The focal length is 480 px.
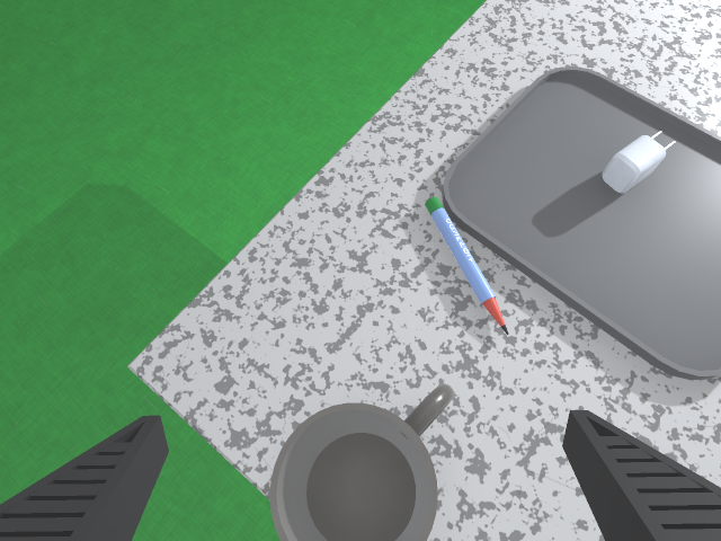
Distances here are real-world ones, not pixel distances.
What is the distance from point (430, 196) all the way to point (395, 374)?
0.487 ft

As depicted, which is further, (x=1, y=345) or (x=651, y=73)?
(x=1, y=345)

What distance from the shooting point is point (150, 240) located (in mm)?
1130

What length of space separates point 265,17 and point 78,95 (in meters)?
0.579

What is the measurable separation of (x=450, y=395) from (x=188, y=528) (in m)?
0.825

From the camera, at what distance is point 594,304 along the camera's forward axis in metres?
0.343

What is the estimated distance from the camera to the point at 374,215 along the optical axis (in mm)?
385

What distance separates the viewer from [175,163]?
4.011ft

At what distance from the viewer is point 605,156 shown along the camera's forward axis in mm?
397

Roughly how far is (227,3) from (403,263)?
1.446 m

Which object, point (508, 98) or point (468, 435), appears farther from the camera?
point (508, 98)

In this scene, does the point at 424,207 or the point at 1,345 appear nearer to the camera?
the point at 424,207

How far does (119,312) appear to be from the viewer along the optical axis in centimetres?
105.5

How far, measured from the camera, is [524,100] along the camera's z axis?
425mm

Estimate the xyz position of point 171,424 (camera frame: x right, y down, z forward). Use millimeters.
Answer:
(-374, 305, 950)

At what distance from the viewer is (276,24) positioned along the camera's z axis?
4.688ft

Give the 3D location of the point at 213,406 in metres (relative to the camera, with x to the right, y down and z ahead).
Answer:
(-0.100, 0.092, 0.326)

